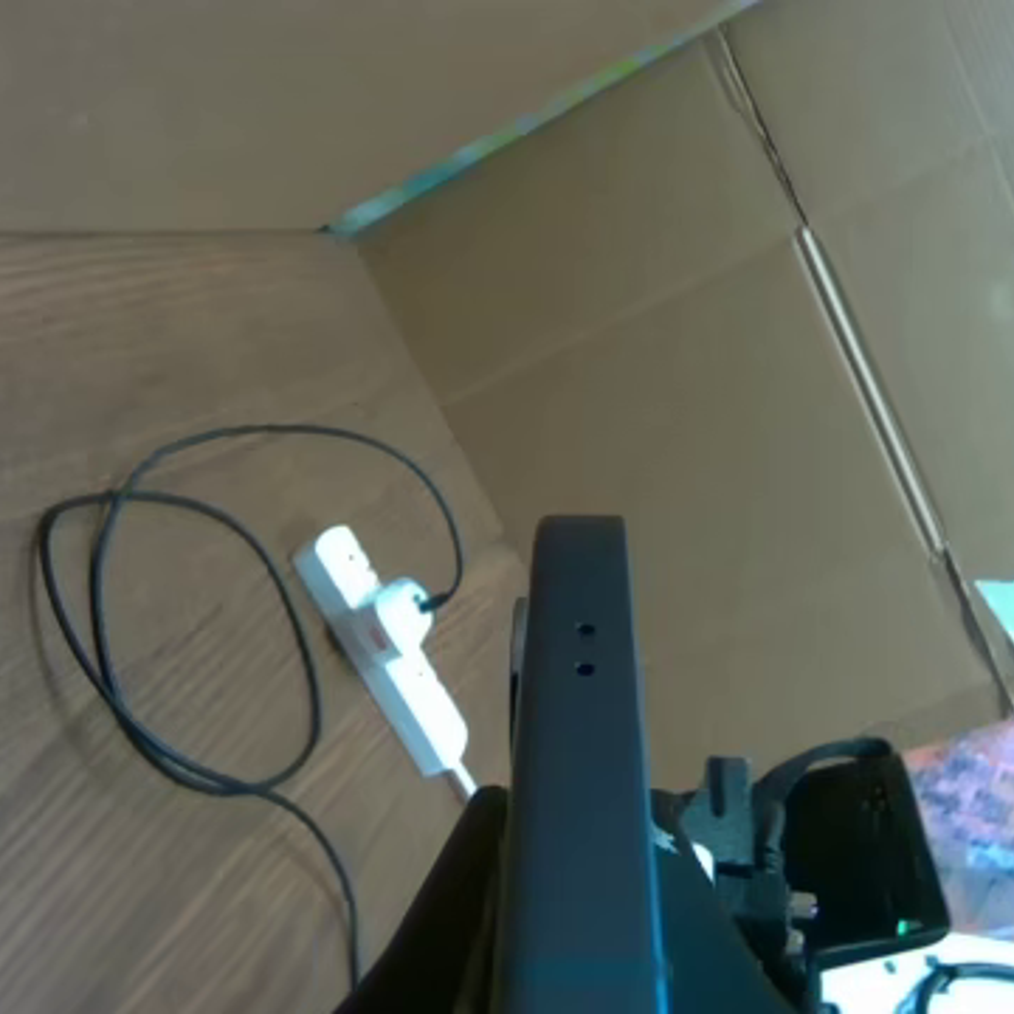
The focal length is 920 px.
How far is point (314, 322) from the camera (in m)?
0.855
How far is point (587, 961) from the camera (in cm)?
6.5
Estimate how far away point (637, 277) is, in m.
0.962
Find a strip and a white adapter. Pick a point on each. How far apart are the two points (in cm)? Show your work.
Strip: at (1012, 595), depth ≈ 100.0 cm
White adapter: at (378, 621), depth ≈ 66.5 cm
Difference in the image plane ≈ 61.8 cm
Depth difference = 100.0 − 66.5 = 33.5 cm
Total distance = √(difference in the image plane² + depth difference²) = √(61.8² + 33.5²) = 70.3 cm
